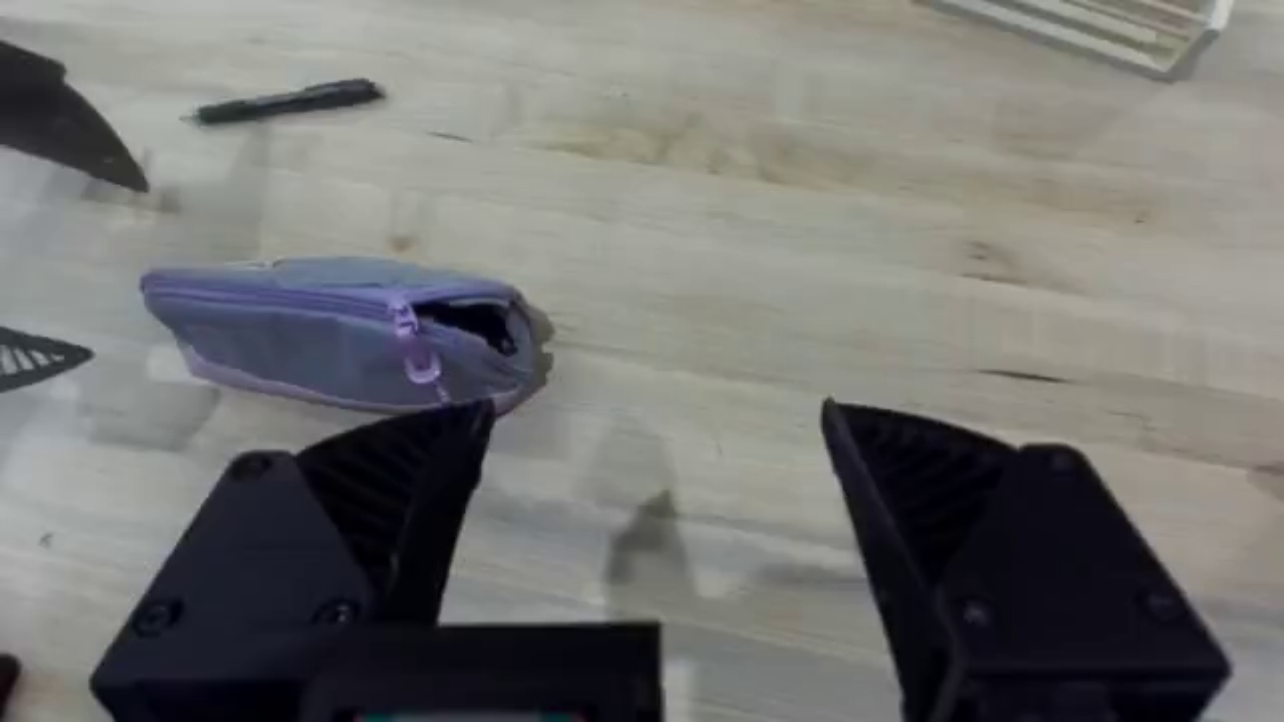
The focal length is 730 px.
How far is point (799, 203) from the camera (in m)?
0.486
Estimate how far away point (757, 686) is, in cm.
40.7
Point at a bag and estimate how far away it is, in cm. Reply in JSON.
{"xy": [344, 331], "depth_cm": 38.4}
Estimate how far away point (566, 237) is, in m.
0.488
